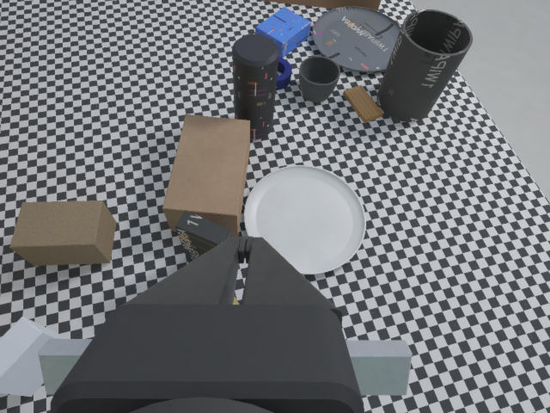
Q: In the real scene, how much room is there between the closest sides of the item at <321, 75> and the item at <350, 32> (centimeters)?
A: 3.4 centimeters
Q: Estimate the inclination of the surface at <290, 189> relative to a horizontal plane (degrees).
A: 0°
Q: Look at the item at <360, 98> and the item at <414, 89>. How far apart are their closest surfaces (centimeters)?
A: 0.7 centimeters
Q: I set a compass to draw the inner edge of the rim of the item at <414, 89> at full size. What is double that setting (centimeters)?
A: 8.2 centimeters
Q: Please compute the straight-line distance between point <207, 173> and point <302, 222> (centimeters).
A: 13.1 centimeters
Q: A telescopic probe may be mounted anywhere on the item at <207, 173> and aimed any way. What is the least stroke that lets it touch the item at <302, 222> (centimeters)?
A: 0.4 centimeters
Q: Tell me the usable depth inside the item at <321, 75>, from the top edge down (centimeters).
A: 4.0 centimeters
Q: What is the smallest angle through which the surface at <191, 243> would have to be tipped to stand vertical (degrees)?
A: 0°
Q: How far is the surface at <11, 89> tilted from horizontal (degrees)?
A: 0°
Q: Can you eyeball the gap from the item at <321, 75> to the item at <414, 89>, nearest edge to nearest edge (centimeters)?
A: 6.3 centimeters
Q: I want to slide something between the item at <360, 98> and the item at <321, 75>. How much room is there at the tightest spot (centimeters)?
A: 1.7 centimeters
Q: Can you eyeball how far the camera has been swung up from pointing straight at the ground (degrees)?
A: 29°
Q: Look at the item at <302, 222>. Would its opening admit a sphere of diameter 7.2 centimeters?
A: Yes
